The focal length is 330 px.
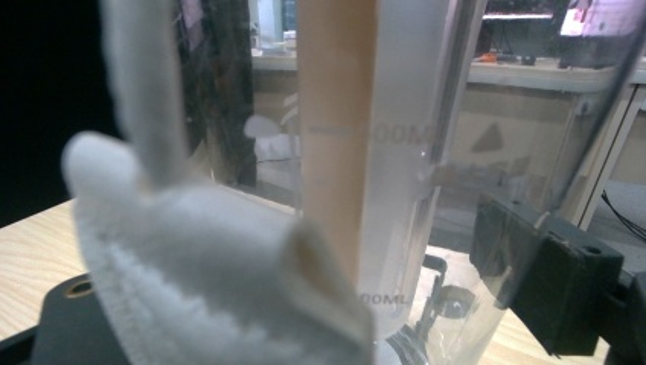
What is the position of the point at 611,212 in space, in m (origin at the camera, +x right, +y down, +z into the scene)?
(1.413, 0.140, 1.597)

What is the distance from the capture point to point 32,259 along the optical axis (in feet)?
1.24

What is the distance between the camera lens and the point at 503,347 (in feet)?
0.92

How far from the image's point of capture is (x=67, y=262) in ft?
1.22

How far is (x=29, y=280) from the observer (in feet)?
1.14

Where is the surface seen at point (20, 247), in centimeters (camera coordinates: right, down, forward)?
(-36.5, 7.7, 39.8)

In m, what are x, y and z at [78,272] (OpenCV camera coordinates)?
(-0.265, 0.098, 0.358)

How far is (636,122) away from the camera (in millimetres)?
1146

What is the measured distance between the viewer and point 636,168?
1.20 metres

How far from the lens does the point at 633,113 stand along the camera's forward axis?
1120 mm

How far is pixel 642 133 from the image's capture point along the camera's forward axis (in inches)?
45.31

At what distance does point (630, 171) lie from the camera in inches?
47.85
